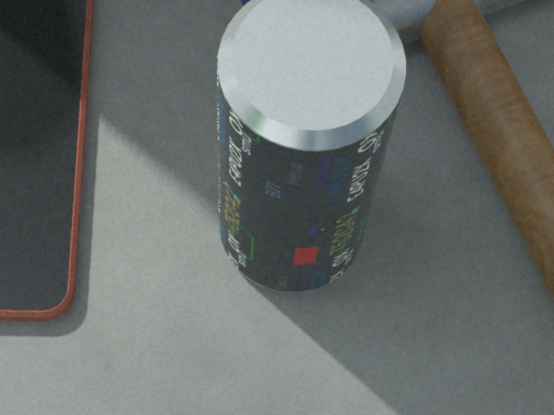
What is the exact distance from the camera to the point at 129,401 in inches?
18.99

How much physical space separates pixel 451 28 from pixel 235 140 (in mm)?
147

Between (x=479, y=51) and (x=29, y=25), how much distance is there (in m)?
0.170

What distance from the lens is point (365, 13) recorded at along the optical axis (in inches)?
15.34

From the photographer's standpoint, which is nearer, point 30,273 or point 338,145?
point 338,145

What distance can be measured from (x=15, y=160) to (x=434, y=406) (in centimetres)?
17.6

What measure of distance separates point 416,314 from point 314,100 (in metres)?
0.143

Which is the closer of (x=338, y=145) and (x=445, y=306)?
(x=338, y=145)

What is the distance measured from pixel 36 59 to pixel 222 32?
0.238 ft

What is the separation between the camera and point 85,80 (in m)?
0.520

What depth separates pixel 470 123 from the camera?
508mm

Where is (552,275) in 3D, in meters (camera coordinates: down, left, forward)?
(0.024, -0.097, 0.485)

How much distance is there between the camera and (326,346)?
19.38 inches

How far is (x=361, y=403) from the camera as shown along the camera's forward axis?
0.485 meters

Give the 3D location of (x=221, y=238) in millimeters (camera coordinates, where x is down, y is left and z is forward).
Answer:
(11, 20, 499)

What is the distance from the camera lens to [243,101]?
1.244ft

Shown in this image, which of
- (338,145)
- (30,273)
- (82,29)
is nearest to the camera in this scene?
(338,145)

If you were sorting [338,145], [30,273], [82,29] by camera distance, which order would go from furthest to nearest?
[82,29], [30,273], [338,145]

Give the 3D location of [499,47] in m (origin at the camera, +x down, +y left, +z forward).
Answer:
(-0.060, -0.083, 0.517)

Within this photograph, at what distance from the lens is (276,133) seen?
0.377m

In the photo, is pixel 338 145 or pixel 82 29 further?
pixel 82 29

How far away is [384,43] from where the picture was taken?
0.386m

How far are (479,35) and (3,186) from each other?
0.183m
